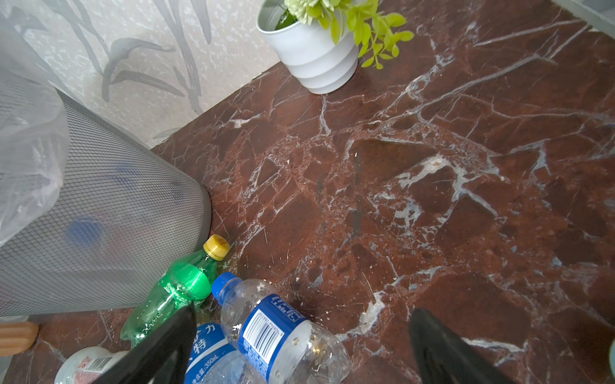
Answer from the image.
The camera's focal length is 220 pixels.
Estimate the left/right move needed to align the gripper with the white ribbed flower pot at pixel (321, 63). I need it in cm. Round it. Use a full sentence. With respect to the gripper tips, the lateral displacement of the white ribbed flower pot at pixel (321, 63) is 3 cm to the right.
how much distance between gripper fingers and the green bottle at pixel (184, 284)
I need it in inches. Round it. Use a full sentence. The green bottle at pixel (184, 284) lies roughly 9 in from the fingertips.
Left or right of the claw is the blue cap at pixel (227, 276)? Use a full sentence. Relative to my fingers, the blue cap at pixel (227, 276) is on my left.
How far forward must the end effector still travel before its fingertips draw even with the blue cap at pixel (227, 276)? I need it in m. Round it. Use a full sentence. The remaining forward travel before the fingers are even with the blue cap at pixel (227, 276) is 0.12 m.
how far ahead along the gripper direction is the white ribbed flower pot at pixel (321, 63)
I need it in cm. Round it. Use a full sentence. Along the tool axis, the white ribbed flower pot at pixel (321, 63) sits beyond the tool tip by 27 cm.
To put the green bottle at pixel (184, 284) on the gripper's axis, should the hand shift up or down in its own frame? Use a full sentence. For pointing at the green bottle at pixel (184, 284), the required vertical shift in the end effector's frame is down.
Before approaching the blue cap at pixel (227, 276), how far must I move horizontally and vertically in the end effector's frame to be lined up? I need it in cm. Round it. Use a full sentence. The alignment correction needed for the blue cap at pixel (227, 276) in the end effector's frame is 8 cm to the left and 10 cm down.
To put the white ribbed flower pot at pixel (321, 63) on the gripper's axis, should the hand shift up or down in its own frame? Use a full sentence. To aim directly at the white ribbed flower pot at pixel (321, 63), the end effector must shift, in its own frame, up.
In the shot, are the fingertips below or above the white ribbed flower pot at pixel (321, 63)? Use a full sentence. In the shot, the fingertips are below the white ribbed flower pot at pixel (321, 63).
